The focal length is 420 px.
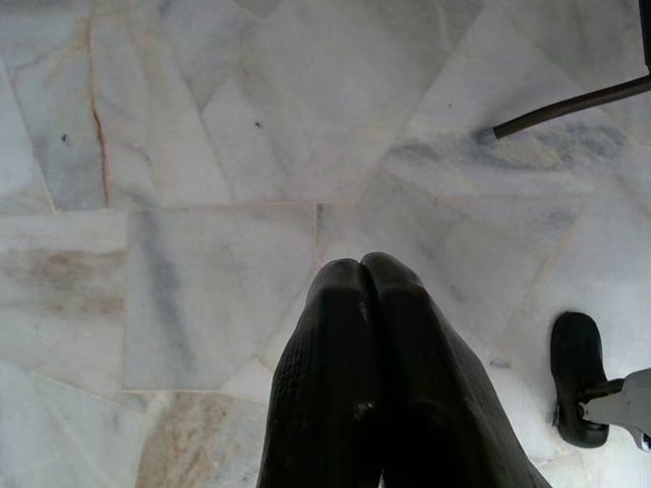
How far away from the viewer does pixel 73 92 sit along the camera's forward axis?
82.8 cm

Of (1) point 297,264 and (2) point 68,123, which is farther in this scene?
(2) point 68,123

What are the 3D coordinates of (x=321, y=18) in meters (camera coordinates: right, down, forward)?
(-0.015, -0.435, 0.798)

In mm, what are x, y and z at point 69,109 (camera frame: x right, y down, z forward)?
(-514, -269, 821)

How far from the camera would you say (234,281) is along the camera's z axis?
2.373 feet

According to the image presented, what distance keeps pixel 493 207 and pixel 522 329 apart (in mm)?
201

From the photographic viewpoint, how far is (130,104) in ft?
2.643

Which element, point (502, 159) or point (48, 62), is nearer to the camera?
point (502, 159)

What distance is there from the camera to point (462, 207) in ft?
2.289

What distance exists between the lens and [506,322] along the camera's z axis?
2.179 ft

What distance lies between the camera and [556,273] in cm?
66.8

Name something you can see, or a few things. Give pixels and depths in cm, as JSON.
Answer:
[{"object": "tiled floor", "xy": [204, 153], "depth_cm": 76.2}]

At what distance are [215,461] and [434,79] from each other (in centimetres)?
75.4

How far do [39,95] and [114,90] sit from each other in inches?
6.35

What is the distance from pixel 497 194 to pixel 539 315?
0.206 m

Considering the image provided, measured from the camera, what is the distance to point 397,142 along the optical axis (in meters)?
0.727

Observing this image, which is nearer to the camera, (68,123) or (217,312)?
(217,312)

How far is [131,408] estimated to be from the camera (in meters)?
0.716
